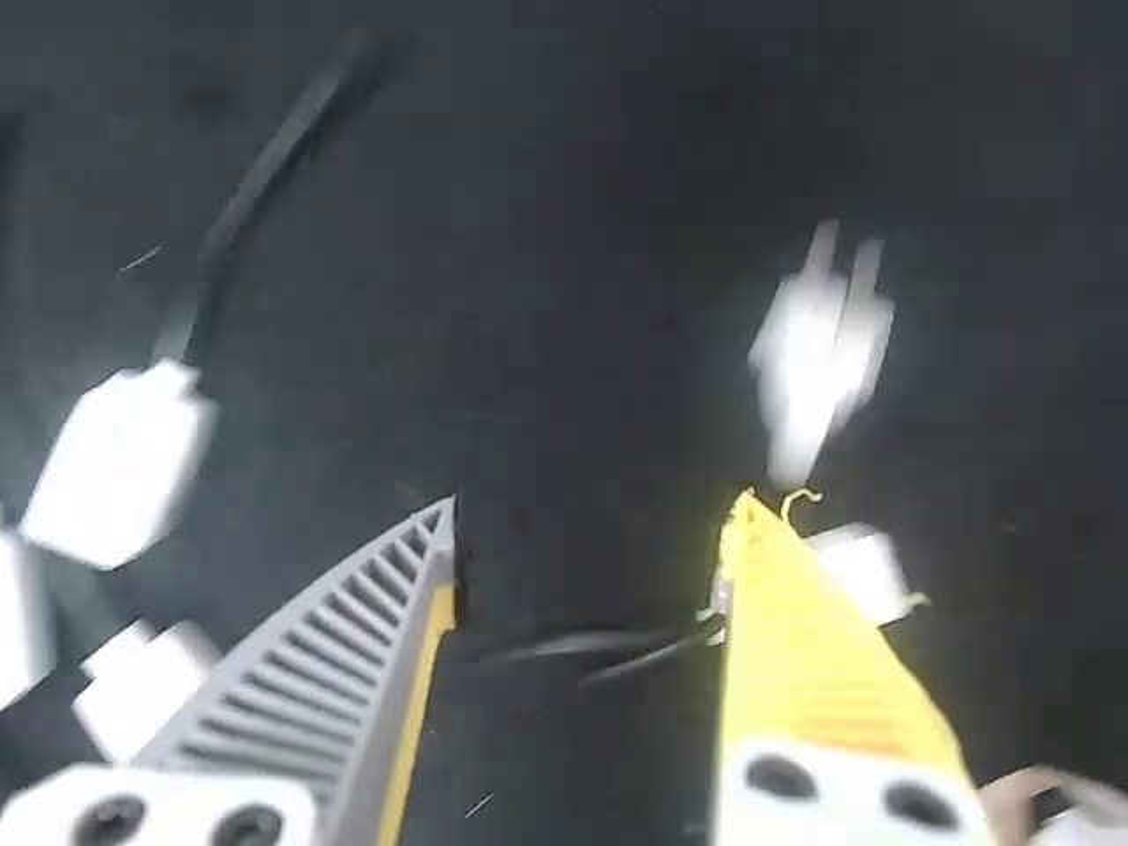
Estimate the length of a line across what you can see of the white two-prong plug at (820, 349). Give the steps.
Physical size ≈ 8.4 cm
Endpoints: (767, 471), (869, 241)
Apparent size = √((869 − 767)² + (471 − 241)²) = 252 px
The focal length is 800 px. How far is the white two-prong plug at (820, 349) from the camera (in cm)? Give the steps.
Distance from the camera = focal length × physical size / apparent size = 800 × 8.4 / 252 = 26.7 cm
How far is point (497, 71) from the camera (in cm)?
25.8
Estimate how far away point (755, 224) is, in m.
0.265
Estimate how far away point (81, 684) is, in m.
0.253
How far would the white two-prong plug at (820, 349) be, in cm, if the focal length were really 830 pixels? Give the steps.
Distance from the camera = focal length × physical size / apparent size = 830 × 8.4 / 252 = 27.7 cm
